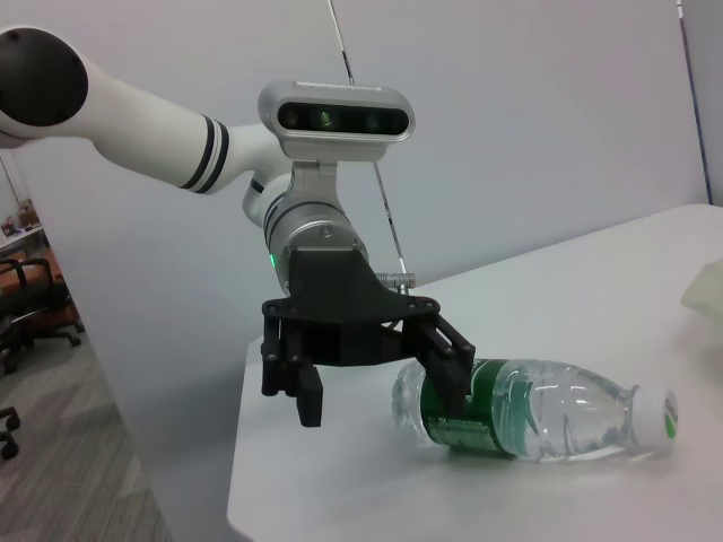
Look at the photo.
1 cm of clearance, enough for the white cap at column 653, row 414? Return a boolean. False
